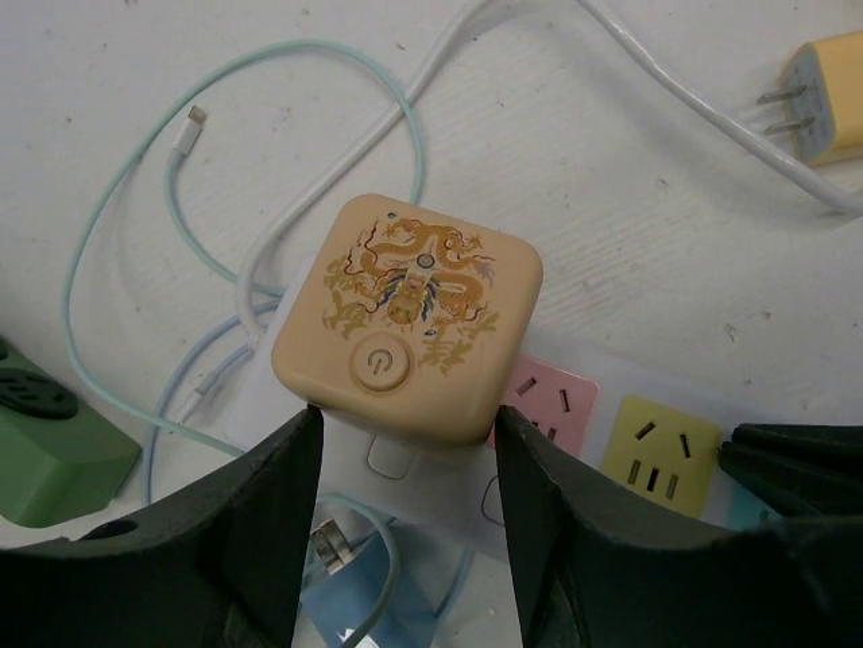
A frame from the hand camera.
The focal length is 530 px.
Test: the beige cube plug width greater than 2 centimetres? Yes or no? yes
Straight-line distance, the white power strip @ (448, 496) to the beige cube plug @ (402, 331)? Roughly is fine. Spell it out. eight centimetres
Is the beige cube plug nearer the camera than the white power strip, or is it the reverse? the beige cube plug
